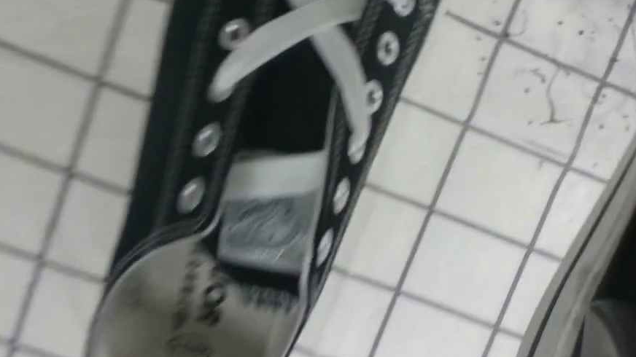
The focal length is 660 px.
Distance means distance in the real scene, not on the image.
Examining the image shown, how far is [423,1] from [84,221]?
0.156m

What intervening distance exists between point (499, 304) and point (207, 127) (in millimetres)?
146

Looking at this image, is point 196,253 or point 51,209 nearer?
point 196,253

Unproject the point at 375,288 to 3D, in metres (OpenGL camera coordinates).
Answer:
(0.024, -0.045, -0.269)

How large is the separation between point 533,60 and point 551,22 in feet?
0.052

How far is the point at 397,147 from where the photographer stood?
0.262 m

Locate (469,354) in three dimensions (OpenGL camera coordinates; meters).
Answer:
(0.063, -0.074, -0.272)

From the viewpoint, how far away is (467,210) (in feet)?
0.869

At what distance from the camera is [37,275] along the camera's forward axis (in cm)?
27.0

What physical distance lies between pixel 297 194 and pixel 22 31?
131 mm

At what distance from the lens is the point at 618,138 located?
26.0 centimetres

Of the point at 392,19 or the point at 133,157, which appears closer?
the point at 392,19

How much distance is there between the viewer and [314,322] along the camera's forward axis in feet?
0.888

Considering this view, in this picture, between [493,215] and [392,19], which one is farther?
[493,215]

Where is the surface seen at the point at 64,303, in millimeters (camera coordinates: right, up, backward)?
(-101, -50, -271)

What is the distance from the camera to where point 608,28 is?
0.255 meters

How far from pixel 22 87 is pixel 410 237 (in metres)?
0.160

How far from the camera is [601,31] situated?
255 millimetres

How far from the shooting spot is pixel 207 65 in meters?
0.195

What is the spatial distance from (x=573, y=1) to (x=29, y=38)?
20.8cm

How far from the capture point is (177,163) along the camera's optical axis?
0.198 m
